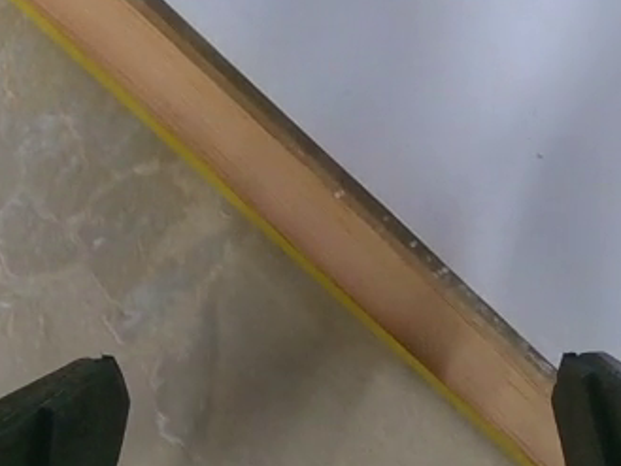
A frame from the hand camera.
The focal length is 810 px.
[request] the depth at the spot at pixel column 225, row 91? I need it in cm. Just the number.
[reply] 18.1
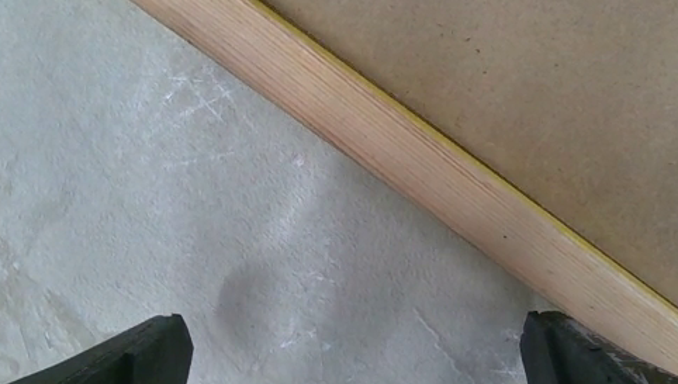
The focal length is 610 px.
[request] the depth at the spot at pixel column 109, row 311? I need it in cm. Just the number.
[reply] 17.3
